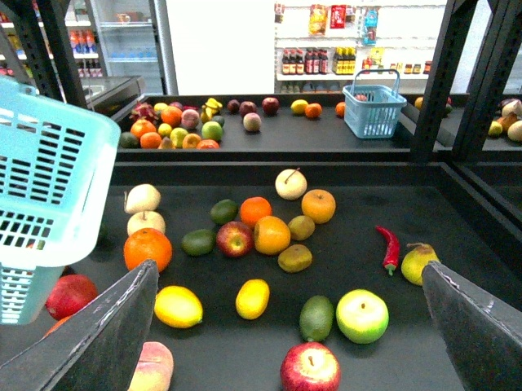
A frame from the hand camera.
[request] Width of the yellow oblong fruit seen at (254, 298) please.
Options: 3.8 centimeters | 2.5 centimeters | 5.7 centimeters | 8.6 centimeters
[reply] 5.7 centimeters
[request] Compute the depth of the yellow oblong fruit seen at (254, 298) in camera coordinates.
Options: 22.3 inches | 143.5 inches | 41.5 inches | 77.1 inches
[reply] 22.3 inches
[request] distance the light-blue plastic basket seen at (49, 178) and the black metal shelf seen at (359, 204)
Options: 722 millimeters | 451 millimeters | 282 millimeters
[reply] 722 millimeters
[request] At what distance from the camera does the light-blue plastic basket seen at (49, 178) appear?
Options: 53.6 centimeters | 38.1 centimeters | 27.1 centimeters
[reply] 53.6 centimeters
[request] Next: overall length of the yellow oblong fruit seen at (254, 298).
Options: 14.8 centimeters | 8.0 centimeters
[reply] 8.0 centimeters
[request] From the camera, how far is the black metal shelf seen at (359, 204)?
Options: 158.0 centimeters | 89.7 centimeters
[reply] 89.7 centimeters
